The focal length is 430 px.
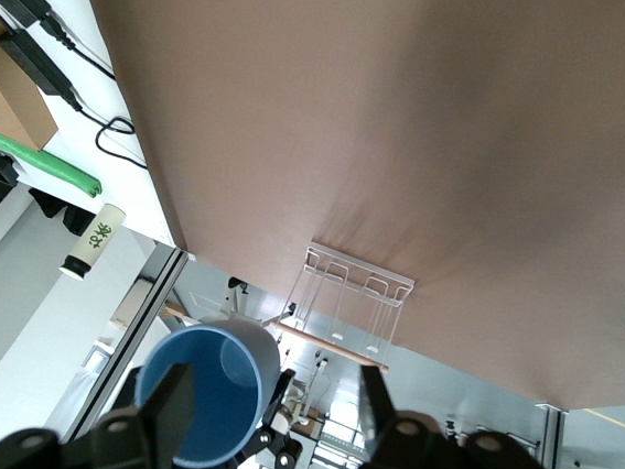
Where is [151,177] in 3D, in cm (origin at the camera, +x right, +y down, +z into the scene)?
(-34.1, -12.0, 89.4)

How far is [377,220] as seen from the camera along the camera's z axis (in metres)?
0.723

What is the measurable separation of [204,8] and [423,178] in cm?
34.8

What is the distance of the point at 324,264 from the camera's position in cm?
92.5

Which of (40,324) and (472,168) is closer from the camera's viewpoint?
(472,168)

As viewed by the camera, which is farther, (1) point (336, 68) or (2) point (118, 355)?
(2) point (118, 355)

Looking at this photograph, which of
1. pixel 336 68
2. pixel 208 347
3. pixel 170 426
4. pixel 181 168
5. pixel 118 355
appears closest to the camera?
pixel 170 426

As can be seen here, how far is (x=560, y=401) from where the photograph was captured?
1120 mm

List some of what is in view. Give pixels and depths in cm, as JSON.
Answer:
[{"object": "cup", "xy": [209, 393], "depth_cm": 29.7}, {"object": "rack", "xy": [354, 312], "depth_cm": 108.2}]

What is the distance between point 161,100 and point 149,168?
0.801ft

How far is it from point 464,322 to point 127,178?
81.7 cm

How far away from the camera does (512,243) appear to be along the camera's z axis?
0.638m

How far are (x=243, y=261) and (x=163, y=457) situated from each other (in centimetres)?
102.1

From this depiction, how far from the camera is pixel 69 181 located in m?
1.017

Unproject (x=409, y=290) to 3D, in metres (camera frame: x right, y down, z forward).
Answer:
(0.198, 0.114, 0.877)

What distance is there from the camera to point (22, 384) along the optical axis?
7.909ft

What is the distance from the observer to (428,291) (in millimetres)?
873

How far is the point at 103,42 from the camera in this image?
0.592 m
